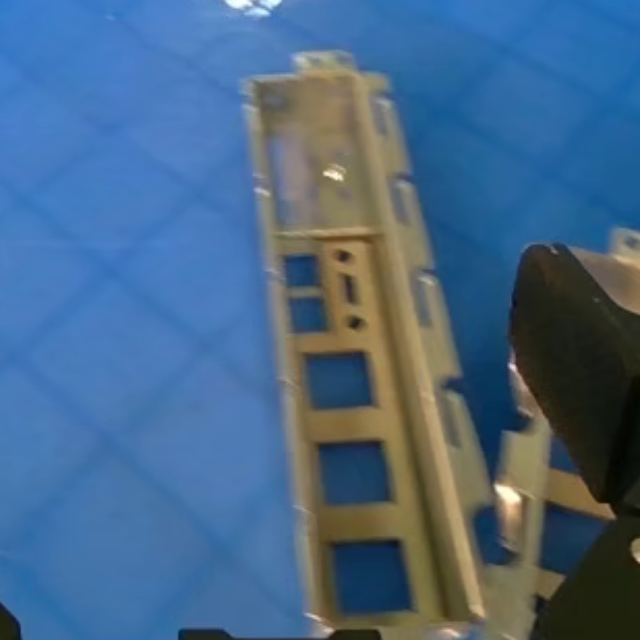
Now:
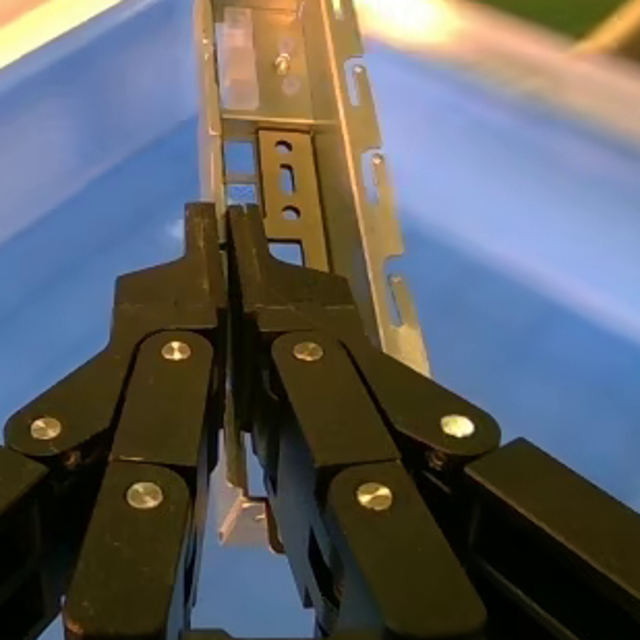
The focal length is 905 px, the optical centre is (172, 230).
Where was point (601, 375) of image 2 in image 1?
out of view
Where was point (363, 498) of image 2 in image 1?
on the gripper
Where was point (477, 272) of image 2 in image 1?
out of view
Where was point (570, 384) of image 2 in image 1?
[634, 36]
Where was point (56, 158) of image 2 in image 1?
out of view
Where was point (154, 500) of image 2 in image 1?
on the gripper
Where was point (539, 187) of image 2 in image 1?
out of view
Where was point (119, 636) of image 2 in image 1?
on the gripper
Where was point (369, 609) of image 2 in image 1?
on the gripper
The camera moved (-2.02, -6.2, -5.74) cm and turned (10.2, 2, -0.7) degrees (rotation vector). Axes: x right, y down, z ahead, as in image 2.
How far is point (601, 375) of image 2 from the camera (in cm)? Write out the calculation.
Match in image 1: out of view, so can't triangulate
Depth by eye ≈ 32.3 cm
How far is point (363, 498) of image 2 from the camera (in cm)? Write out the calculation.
Match in image 1: it moves with the camera, so can't triangulate
Depth by eye ≈ 9.2 cm
